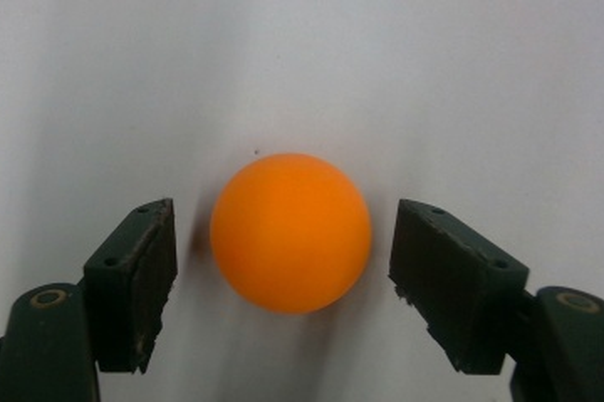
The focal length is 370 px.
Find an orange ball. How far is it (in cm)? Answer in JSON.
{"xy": [291, 225], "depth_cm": 8.3}
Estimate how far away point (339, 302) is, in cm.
12.0
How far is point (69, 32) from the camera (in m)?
0.130
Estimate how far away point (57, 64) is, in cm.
13.0
